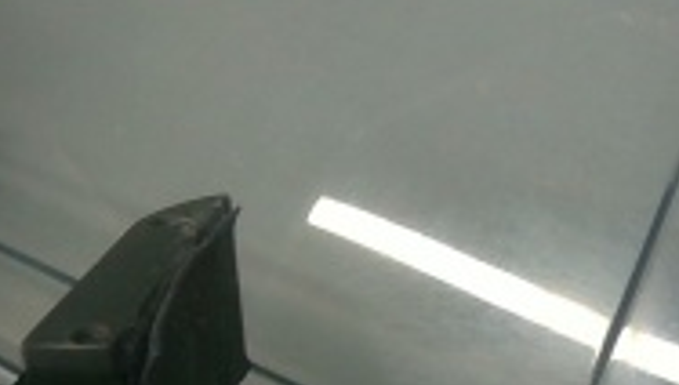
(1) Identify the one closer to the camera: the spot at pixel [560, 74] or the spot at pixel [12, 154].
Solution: the spot at pixel [560, 74]
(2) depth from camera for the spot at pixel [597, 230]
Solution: 0.114 m
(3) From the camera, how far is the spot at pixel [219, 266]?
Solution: 0.094 m
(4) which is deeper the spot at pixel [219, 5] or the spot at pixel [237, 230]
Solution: the spot at pixel [219, 5]
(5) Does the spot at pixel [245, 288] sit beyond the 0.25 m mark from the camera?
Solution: no
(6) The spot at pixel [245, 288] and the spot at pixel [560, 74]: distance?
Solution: 0.064 m
